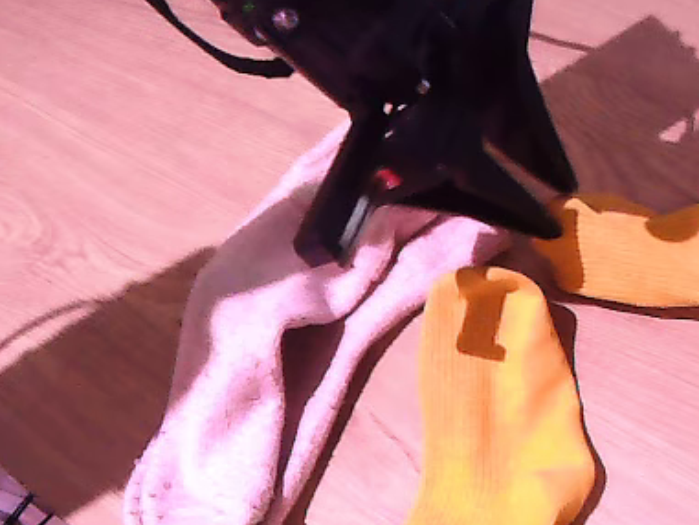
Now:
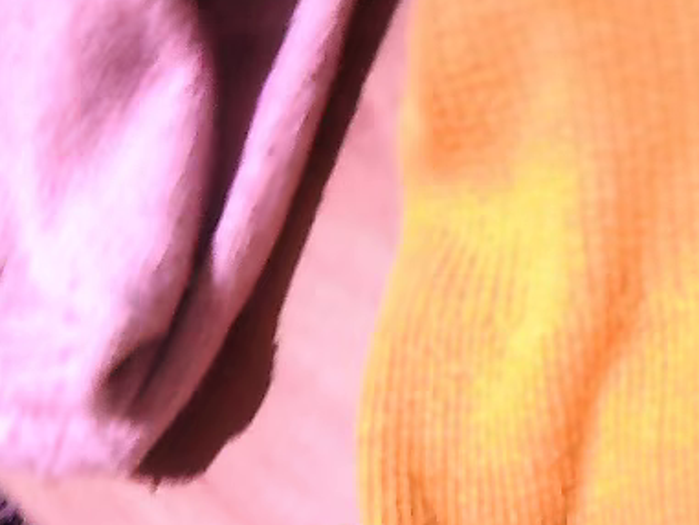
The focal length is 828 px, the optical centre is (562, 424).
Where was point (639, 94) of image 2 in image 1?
[473, 441]
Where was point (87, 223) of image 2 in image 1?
[226, 468]
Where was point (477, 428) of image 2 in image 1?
out of view
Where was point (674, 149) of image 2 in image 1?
[486, 462]
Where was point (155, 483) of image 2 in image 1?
out of view
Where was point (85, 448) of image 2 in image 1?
out of view
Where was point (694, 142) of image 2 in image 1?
[493, 460]
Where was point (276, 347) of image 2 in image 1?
out of view
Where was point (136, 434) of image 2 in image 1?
out of view
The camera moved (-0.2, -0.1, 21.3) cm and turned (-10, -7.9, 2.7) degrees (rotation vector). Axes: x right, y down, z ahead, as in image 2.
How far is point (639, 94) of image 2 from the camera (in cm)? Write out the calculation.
In image 1: (473, 441)
Lens distortion: small
Without the rotation = (473, 441) rotated by (10, 7.9, -2.7) degrees = (585, 297)
Disparity in y = 297 - 94 = 203 px
Pixels from centre = 297 - 424 = -127 px
Depth = (focal length * move down - pixels from centre * move ahead) / disparity = (828 * (-0.1) - (-127) * 21.3) / 203 = (-82.8 - (-2705.1)) / 203 = 2622.3 / 203 = 12.9 cm
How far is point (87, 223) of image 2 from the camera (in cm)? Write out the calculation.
In image 1: (226, 468)
Lens distortion: small
Without the rotation = (226, 468) rotated by (10, 7.9, -2.7) degrees = (351, 337)
Disparity in x = 351 - 87 = 264 px
Pixels from centre = 351 - 562 = -211 px
Depth = (focal length * move right - pixels from centre * move ahead) / disparity = (828 * (-0.2) - (-211) * 21.3) / 264 = (-165.6 - (-4494.3)) / 264 = 4328.7 / 264 = 16.4 cm
